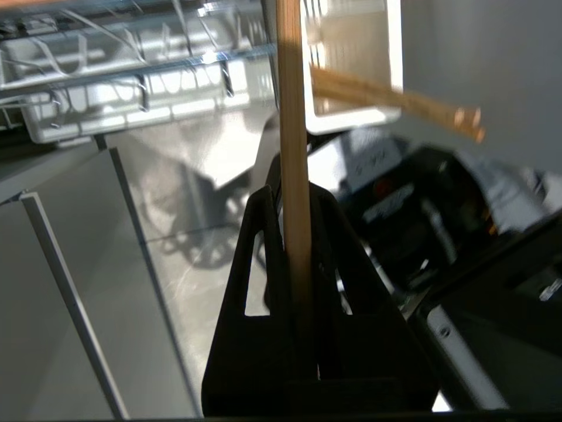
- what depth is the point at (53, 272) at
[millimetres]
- Roughly 430 millimetres.
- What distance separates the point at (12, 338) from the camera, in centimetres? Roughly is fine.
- Roughly 34 centimetres.
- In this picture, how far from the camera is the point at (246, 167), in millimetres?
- Roughly 890 millimetres.
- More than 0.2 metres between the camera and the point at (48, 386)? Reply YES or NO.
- YES.
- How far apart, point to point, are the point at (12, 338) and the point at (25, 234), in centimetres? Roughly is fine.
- Roughly 11 centimetres.
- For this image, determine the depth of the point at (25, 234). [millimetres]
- Roughly 394 millimetres.
